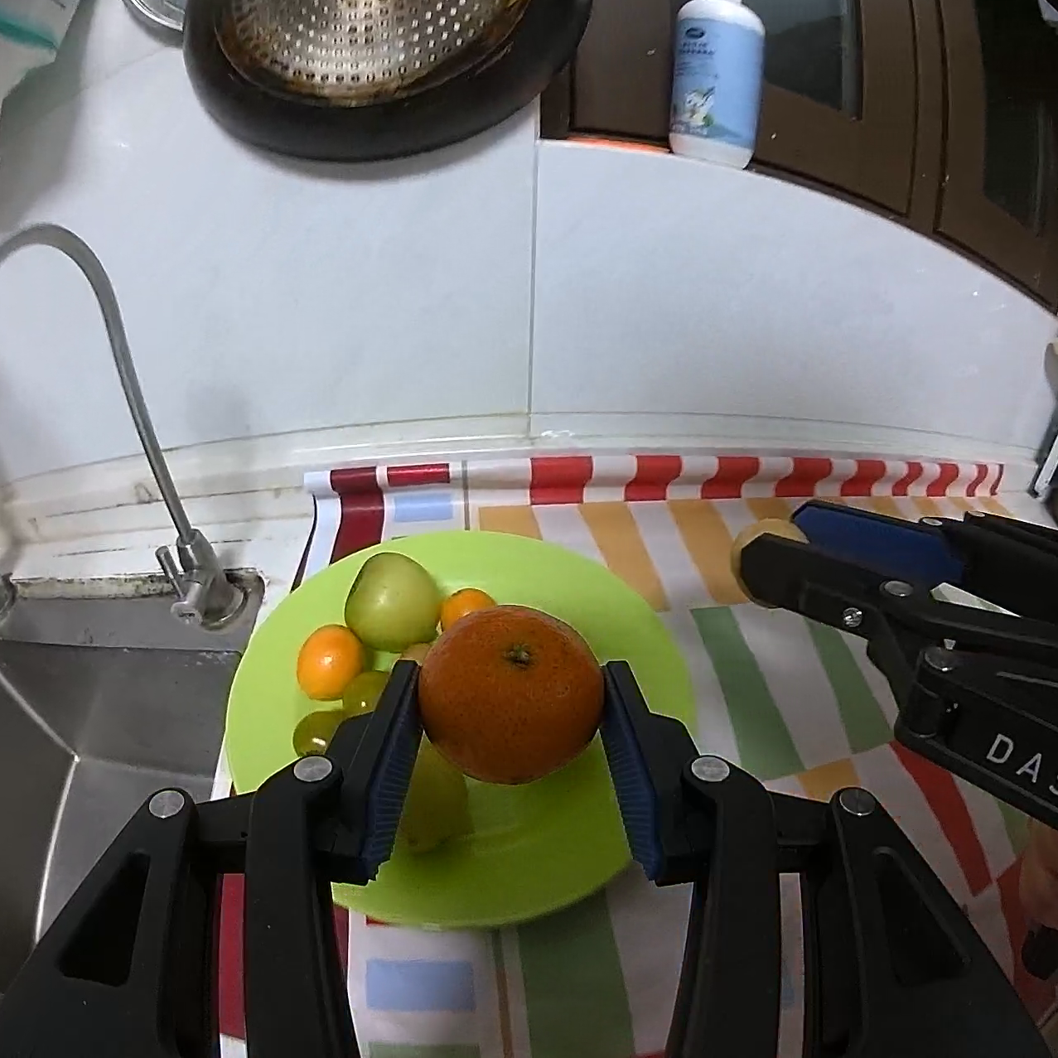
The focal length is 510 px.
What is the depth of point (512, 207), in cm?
25.2
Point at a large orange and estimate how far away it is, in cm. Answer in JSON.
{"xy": [509, 682], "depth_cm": 9.8}
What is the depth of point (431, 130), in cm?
20.2
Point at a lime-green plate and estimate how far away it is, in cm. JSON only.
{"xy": [546, 843], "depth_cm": 17.7}
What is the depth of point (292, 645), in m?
0.244
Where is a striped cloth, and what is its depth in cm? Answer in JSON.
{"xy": [794, 704], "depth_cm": 23.4}
